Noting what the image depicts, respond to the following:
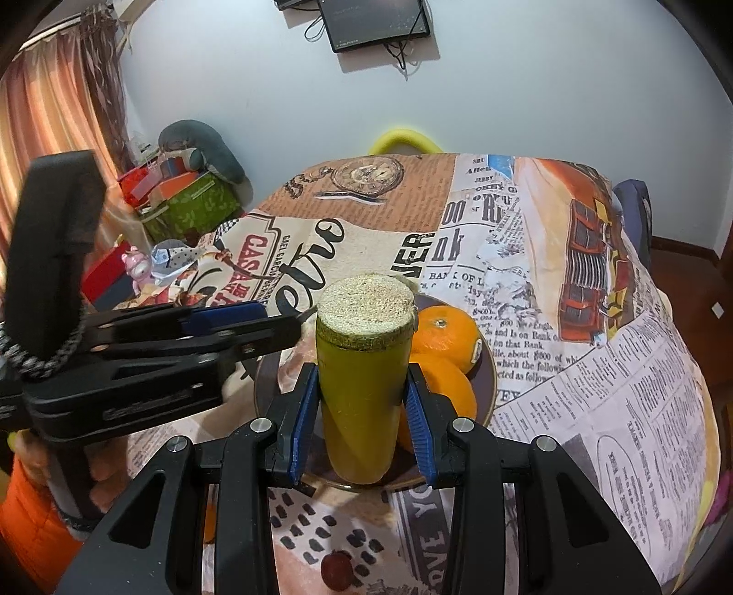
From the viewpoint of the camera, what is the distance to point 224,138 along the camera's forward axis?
4.111 ft

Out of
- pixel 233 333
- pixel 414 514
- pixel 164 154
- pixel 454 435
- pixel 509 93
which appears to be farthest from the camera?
pixel 164 154

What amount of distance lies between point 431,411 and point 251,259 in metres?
0.389

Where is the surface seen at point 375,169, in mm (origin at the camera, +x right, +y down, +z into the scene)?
(32, -248, 485)

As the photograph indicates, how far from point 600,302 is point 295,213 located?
45.4cm

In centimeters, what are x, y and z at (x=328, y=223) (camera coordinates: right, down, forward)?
(-4.4, -11.9, 40.8)

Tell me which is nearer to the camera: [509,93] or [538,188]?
[538,188]

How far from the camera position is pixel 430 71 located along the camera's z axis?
81.2cm

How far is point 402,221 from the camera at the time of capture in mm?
394

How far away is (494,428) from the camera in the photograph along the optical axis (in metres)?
0.173

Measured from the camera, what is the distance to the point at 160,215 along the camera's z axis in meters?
1.169

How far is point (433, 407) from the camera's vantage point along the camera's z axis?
0.087 m

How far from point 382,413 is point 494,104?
1.228 m

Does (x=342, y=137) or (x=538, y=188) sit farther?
(x=342, y=137)

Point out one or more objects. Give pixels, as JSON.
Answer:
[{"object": "small dark fruit", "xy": [337, 570]}]

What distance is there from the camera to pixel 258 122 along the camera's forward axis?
1.156m

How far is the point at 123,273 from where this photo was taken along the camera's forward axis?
757 mm

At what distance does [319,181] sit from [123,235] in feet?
4.909
